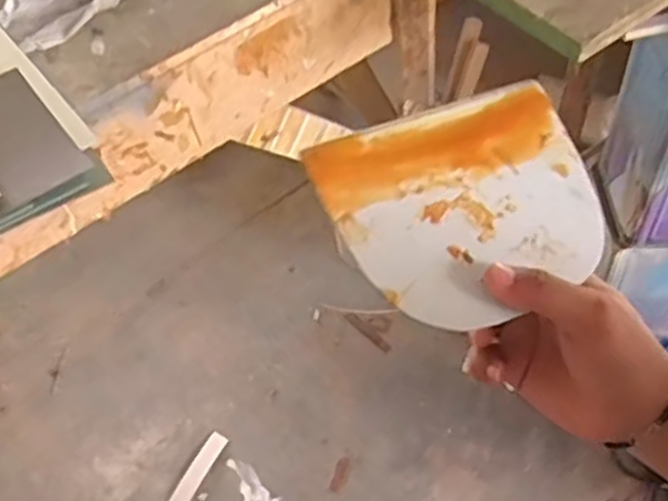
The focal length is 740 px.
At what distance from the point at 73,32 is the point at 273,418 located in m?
0.858

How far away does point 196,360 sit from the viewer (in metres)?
1.706

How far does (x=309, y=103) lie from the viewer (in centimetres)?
208.3

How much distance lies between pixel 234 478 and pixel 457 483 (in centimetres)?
46.5

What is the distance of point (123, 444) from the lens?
5.275 feet

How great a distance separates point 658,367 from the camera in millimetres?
354

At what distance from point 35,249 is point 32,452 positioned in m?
0.705

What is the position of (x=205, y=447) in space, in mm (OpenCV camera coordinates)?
(-270, 424, 1558)

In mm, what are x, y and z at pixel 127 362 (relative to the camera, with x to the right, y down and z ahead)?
(-470, 266, 1727)

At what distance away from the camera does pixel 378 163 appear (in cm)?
38.5

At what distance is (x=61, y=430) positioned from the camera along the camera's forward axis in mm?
1641

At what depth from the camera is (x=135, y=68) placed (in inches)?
41.78

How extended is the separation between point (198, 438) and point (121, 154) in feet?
2.323

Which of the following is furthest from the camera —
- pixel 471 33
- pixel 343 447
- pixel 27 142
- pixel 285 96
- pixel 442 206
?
pixel 343 447

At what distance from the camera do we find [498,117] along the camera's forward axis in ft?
1.347

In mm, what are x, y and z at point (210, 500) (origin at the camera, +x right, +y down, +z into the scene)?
(-251, 521, 1499)

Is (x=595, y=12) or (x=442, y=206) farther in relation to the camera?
(x=595, y=12)

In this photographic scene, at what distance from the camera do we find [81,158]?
0.928 meters

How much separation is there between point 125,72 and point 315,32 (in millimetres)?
320

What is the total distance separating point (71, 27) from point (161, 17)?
0.127 m

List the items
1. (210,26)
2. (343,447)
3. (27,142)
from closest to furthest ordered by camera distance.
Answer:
1. (27,142)
2. (210,26)
3. (343,447)

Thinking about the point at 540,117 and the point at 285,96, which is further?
the point at 285,96

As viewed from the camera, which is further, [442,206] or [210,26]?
[210,26]
